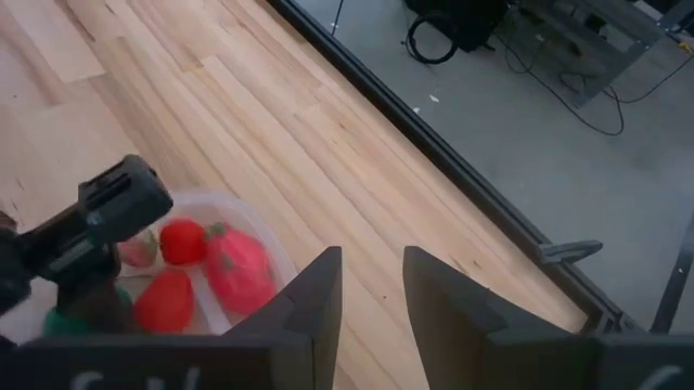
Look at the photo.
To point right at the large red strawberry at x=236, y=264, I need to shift 0.091 m to the left and 0.083 m down.
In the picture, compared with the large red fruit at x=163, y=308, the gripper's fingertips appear higher.
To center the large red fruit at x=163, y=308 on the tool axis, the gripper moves 0.139 m to the left and 0.104 m down.
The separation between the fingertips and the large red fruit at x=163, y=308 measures 0.203 m.
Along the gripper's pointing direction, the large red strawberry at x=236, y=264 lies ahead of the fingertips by 0.130 m.
